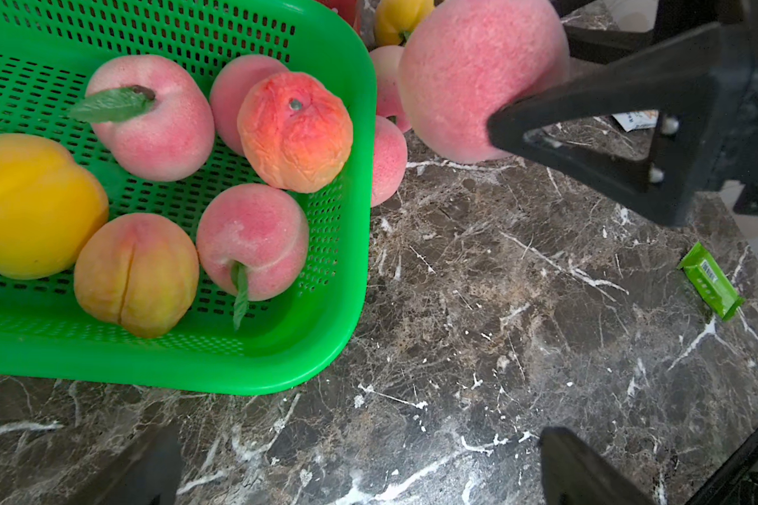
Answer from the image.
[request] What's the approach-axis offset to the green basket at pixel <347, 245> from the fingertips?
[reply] 5.9in
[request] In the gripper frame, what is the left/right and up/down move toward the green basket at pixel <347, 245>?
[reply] Left by 0.2in, down by 1.1in
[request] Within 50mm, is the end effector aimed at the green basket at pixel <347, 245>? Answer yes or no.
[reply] Yes
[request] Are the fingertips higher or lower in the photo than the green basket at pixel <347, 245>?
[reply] Lower
